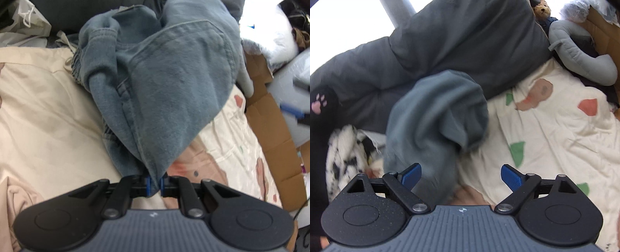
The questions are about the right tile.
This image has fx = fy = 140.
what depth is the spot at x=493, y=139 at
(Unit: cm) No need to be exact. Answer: 40 centimetres
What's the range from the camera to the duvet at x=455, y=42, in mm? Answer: 384 millimetres
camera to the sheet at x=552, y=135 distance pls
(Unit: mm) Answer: 328 millimetres
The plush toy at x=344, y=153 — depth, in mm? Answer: 366 millimetres
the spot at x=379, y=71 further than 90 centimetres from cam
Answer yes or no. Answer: no
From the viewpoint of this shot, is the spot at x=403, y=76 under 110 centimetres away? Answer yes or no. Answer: yes
